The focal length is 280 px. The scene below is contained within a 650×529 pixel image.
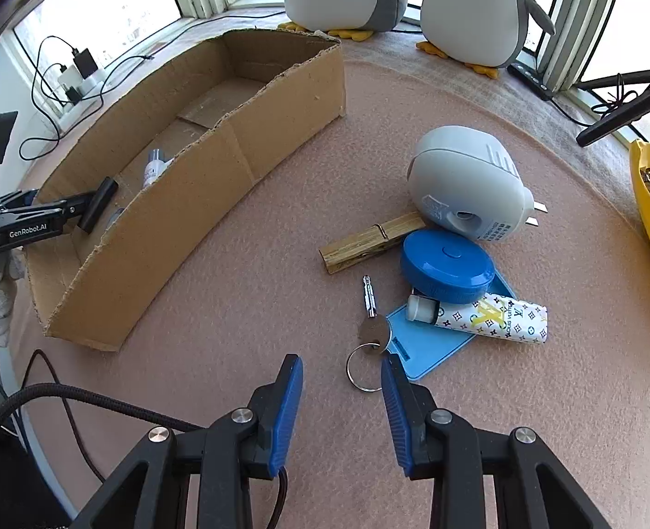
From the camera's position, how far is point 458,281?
11.9cm

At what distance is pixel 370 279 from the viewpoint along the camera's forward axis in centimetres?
15.4

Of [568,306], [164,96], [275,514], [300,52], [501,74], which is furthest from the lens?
[501,74]

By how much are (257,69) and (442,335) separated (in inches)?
11.20

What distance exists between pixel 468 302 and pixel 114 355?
0.728 feet

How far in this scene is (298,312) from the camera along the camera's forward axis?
151 mm

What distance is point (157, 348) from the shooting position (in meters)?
0.151

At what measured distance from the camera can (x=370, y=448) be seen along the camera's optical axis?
0.391 ft

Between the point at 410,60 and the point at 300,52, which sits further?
the point at 410,60

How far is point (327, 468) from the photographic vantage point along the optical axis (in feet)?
0.384

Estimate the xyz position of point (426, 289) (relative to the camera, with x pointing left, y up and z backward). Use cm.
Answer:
(-4.7, -1.1, -12.5)

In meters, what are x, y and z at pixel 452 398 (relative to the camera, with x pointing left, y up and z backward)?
(-0.065, -0.068, -0.124)

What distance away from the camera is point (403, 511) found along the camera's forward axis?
102 millimetres

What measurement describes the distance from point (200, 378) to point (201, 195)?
0.337ft

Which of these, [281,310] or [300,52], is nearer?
[281,310]

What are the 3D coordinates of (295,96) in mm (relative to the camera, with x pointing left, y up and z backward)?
(19, 103, -153)

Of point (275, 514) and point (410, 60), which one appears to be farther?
point (410, 60)

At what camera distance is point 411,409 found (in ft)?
0.238

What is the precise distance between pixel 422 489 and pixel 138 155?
34.7cm

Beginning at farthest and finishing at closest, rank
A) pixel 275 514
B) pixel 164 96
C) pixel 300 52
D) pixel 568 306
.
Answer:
pixel 164 96, pixel 300 52, pixel 568 306, pixel 275 514

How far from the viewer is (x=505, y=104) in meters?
0.217

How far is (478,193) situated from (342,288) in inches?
3.43

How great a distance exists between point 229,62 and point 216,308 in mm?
265
